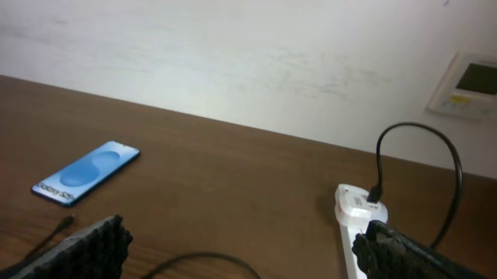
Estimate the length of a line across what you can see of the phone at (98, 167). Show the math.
Actual span ≈ 15.5 cm
Endpoints: (48, 198), (133, 147)
Apparent span = √((133 − 48)² + (198 − 147)²) = 99 px
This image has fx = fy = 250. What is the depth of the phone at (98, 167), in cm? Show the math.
Depth = focal length × actual span ÷ apparent span = 250 × 15.5 ÷ 99 = 39.1 cm
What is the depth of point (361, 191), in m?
0.448
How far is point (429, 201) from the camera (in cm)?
50.2
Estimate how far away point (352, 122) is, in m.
0.602
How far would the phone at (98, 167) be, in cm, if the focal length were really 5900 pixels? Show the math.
Depth = focal length × actual span ÷ apparent span = 5900 × 15.5 ÷ 99 = 923.7 cm
